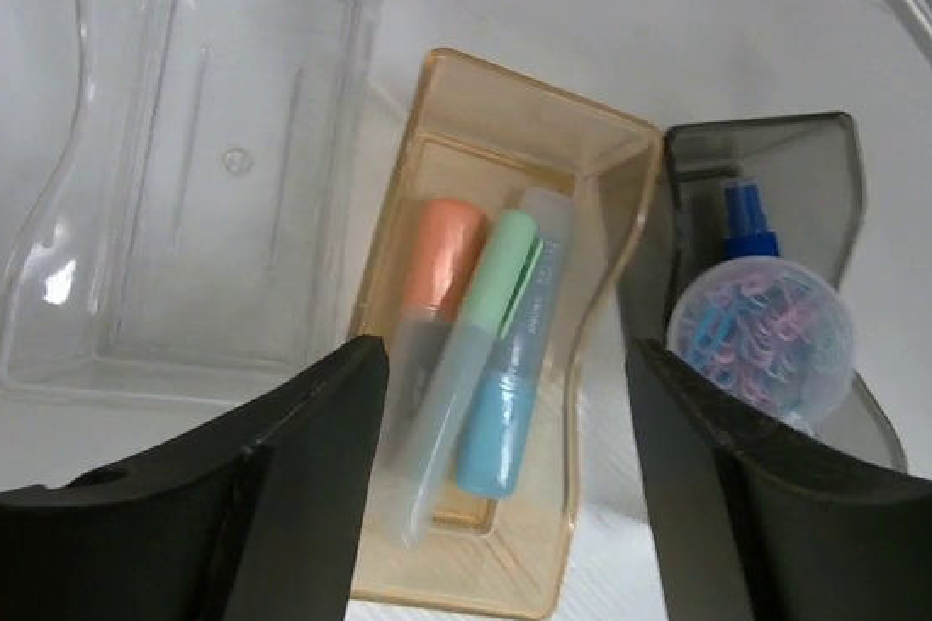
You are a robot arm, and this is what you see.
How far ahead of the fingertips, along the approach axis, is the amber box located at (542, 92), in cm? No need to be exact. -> The amber box located at (542, 92): 9 cm.
